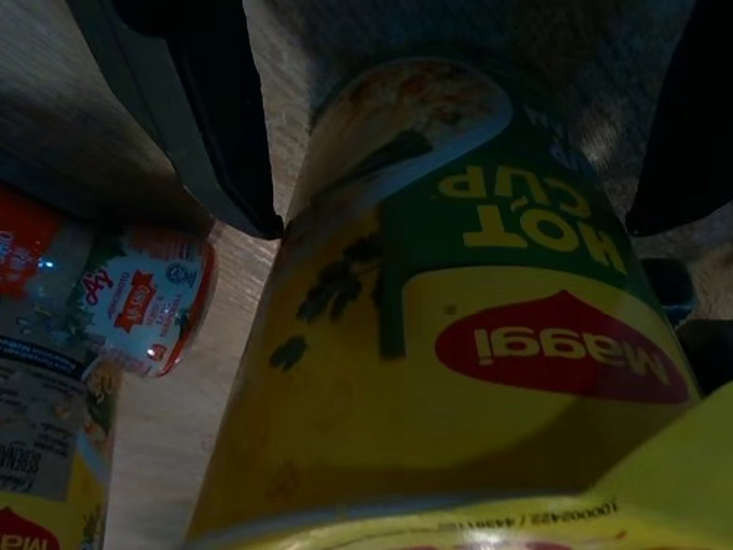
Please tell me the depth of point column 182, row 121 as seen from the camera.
roughly 7 centimeters
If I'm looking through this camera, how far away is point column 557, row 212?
roughly 8 centimeters
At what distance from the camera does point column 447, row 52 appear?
roughly 13 centimeters
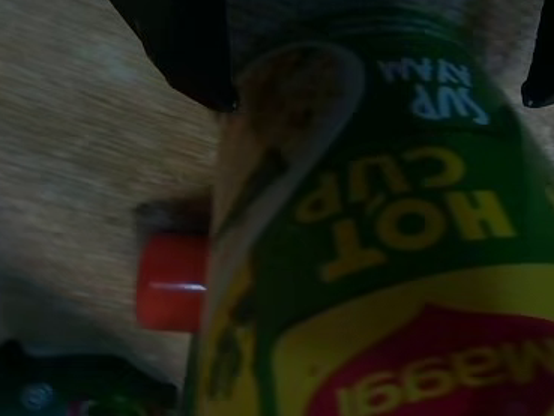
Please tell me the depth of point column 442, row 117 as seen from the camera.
roughly 9 centimeters
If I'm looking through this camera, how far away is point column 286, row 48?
roughly 12 centimeters
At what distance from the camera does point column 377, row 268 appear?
roughly 7 centimeters
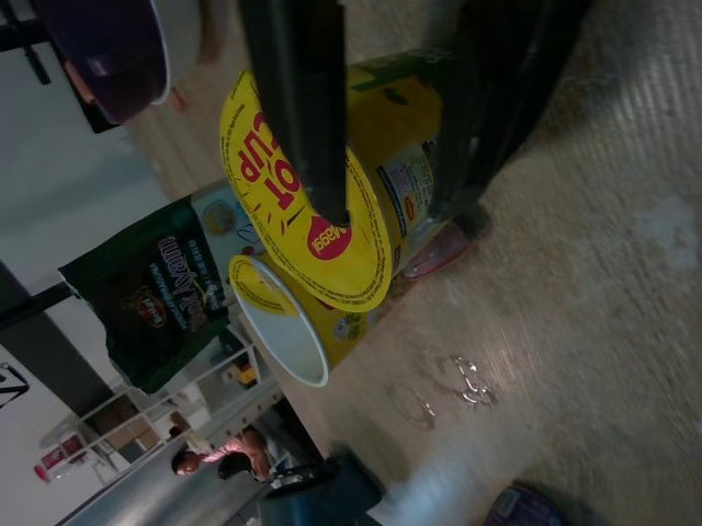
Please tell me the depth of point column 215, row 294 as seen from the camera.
roughly 35 centimeters
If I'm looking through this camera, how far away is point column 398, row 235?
roughly 14 centimeters
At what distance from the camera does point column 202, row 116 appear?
roughly 39 centimeters
